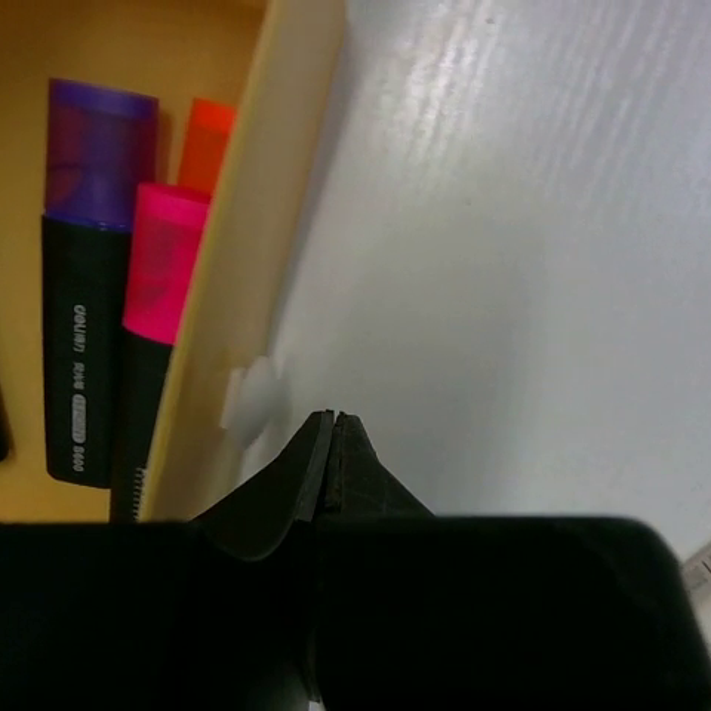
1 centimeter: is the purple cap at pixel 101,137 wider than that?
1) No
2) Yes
2)
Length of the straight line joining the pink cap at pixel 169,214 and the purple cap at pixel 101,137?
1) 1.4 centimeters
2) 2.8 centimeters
2)
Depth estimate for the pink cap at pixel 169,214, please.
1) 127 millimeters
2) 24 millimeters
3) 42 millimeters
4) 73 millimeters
1)
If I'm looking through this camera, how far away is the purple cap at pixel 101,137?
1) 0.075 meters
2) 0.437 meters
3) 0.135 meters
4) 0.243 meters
3)
